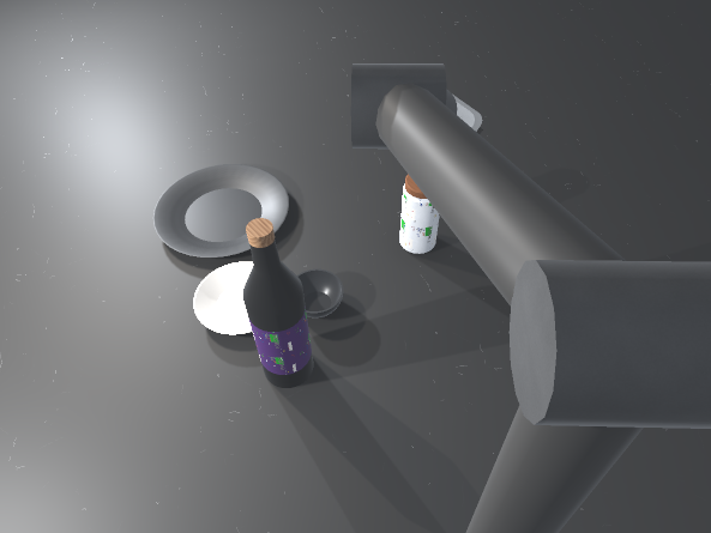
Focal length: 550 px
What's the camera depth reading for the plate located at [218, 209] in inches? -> Close to 41.9 inches.
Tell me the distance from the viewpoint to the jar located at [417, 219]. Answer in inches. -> Approximately 36.1 inches.
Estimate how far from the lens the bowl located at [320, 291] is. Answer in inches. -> Around 36.6 inches.
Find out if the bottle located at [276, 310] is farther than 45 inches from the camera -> No
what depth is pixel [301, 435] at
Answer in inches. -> It's about 30.4 inches away.
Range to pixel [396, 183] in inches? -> I'd say 43.7 inches.
